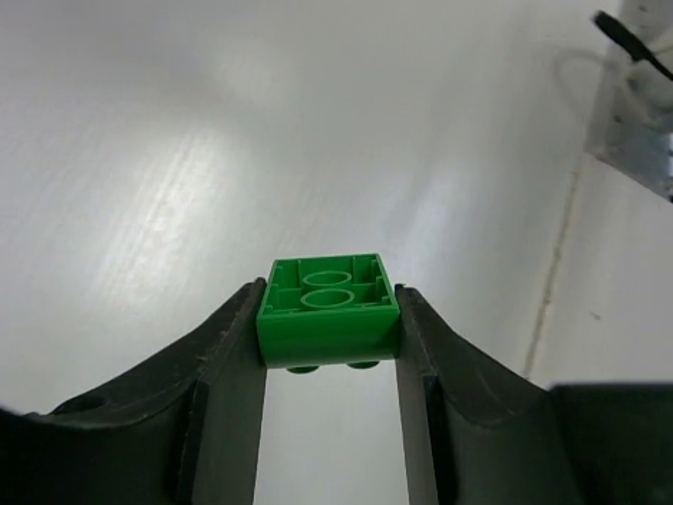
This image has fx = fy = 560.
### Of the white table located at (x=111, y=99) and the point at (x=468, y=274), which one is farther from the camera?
the point at (x=468, y=274)

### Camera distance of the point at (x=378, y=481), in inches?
13.2 in

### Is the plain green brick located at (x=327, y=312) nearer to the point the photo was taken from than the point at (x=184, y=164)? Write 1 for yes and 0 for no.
1

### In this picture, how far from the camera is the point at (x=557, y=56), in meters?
0.441 m

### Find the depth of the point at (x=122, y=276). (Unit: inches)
12.1 in

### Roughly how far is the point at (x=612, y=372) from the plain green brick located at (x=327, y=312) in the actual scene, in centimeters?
35.0 cm

